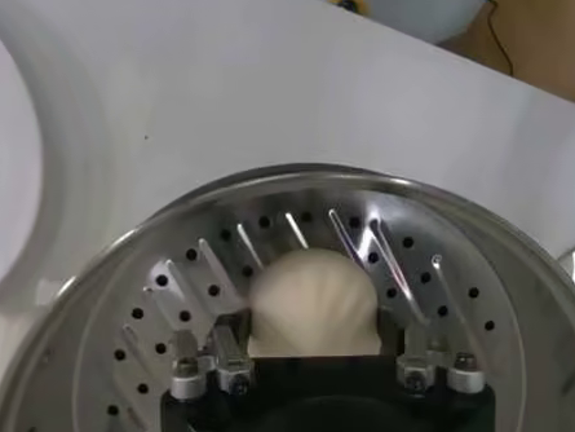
[INFO] point-to-point distance the surface at (470, 250)–the surface at (350, 162): 16.4 cm
[INFO] point-to-point distance the surface at (344, 95)–the surface at (113, 303): 26.2 cm
[INFO] point-to-point distance the surface at (383, 118)–the surface at (176, 95): 18.5 cm
